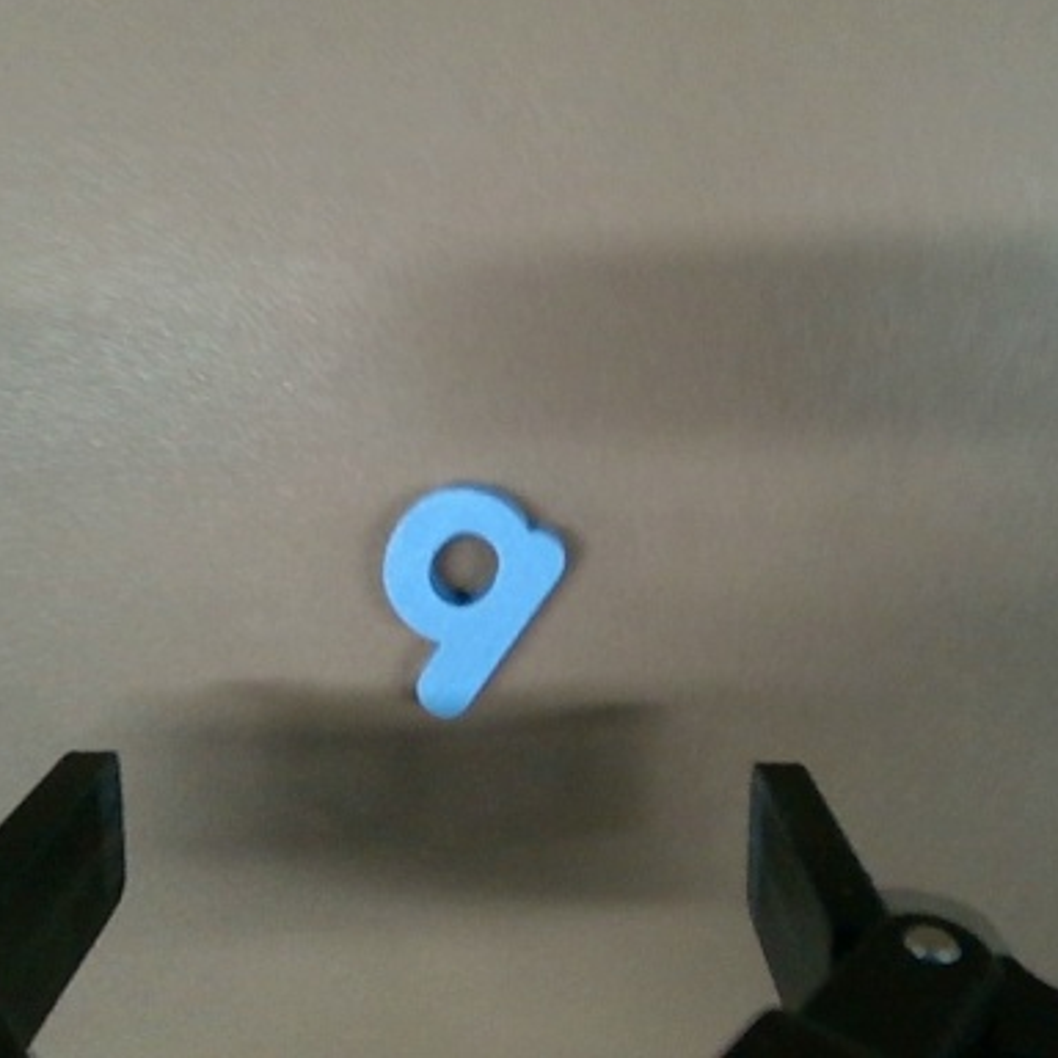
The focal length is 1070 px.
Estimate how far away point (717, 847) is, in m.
0.17
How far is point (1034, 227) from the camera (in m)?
0.17
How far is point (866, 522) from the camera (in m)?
0.17
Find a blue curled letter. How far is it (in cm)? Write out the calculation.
Pixel: (475, 629)
Opposite edges: (388, 546), (517, 639)
Apparent size = √((517 − 388)² + (639 − 546)²) = 159 px
Physical size ≈ 2.5 cm
Depth = focal length × physical size / apparent size = 1070 × 2.5 / 159 = 16.8 cm
